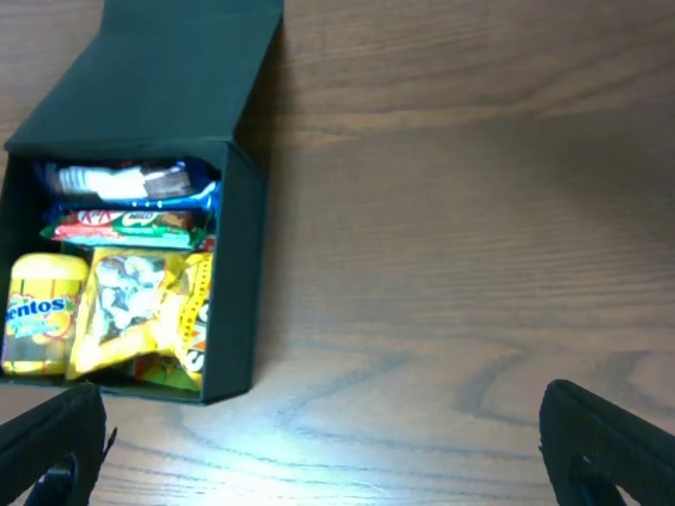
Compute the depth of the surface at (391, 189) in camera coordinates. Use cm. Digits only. 37.2
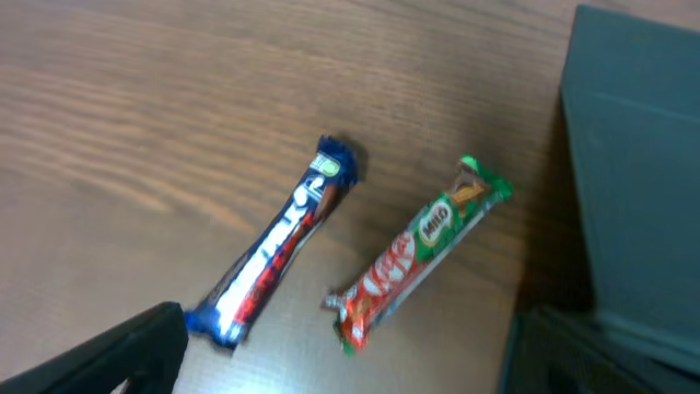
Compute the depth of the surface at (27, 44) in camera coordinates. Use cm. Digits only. 27.9
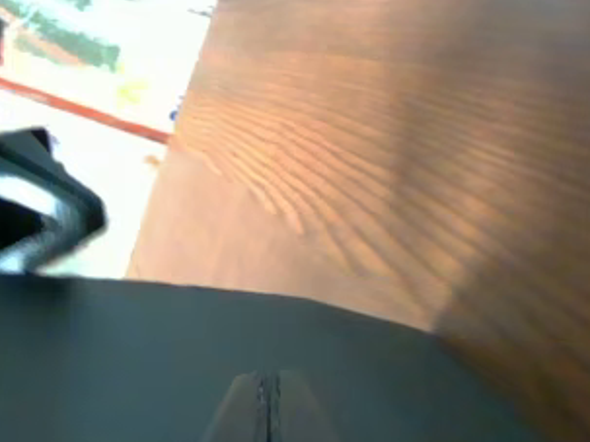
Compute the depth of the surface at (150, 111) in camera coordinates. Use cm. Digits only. 116.8
